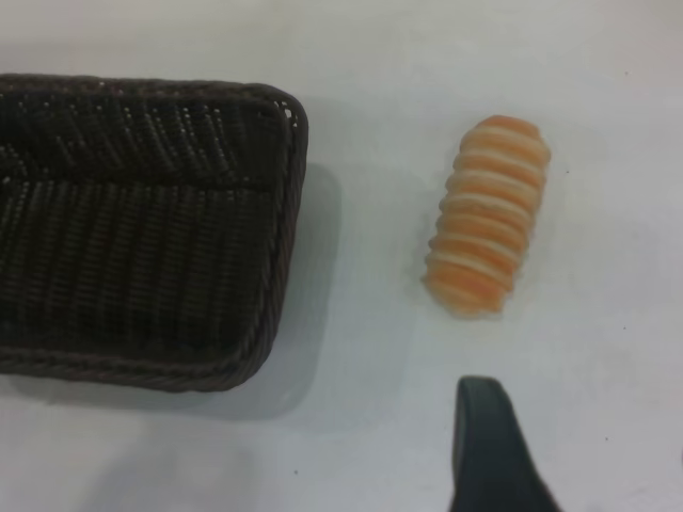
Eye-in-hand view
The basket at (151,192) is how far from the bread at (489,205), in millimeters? They're about 258mm apart.
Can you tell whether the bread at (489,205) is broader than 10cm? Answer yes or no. No.
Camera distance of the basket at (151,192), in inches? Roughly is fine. Maybe 20in.
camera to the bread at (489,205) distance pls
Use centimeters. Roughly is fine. 42cm from the camera.
